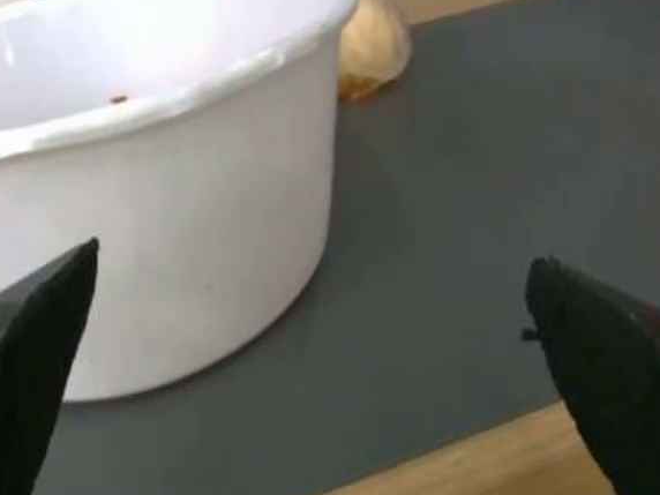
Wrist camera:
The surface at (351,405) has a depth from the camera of 199 mm.
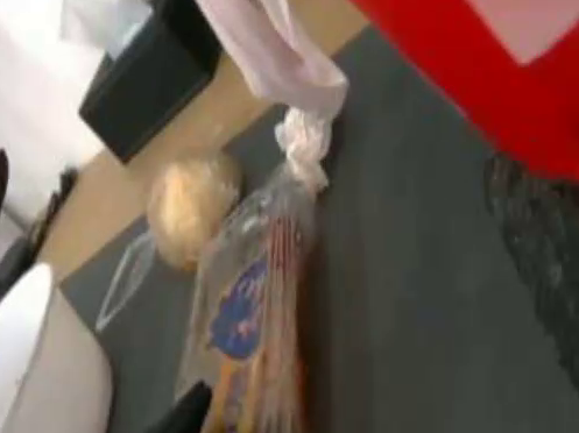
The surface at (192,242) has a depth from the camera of 504 mm.
